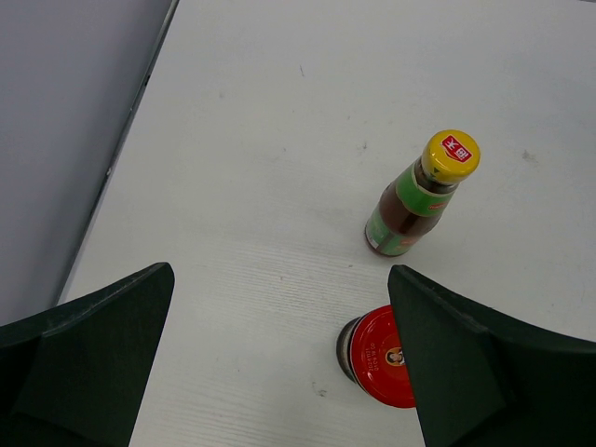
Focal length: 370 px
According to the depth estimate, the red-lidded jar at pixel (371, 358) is twenty-three centimetres from the camera.
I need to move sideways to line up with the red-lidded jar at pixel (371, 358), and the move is six centimetres right.
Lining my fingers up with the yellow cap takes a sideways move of ten centimetres right.
